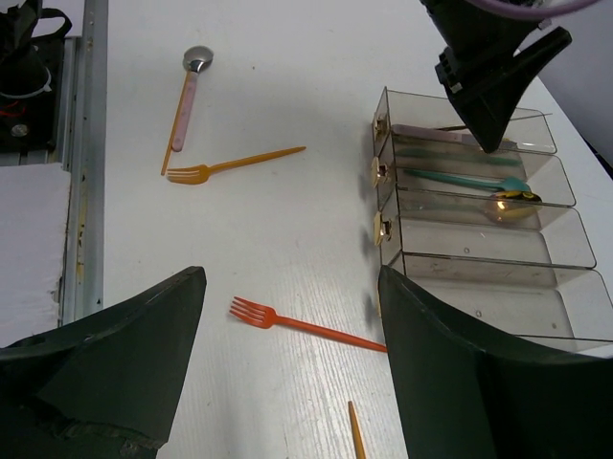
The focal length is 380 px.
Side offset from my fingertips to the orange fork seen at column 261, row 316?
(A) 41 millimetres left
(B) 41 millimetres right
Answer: A
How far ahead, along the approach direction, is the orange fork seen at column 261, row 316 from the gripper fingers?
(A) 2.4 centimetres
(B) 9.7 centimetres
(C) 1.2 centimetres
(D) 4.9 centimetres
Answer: B
